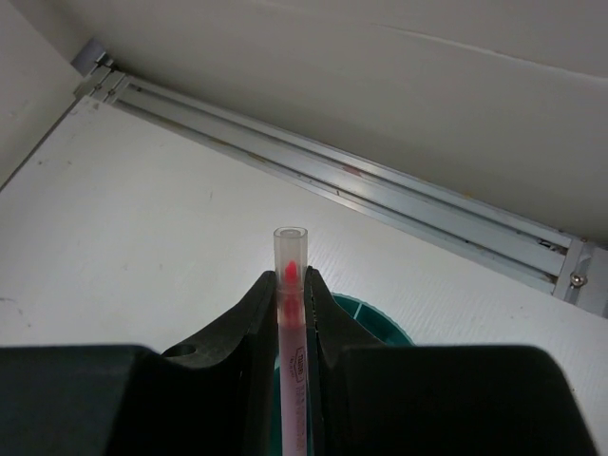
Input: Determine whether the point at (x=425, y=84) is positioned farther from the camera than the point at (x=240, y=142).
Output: no
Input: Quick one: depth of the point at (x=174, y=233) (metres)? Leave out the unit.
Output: 0.400
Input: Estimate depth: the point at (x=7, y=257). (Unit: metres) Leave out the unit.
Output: 0.429
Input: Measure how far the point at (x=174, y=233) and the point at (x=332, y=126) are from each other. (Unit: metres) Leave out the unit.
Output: 0.205
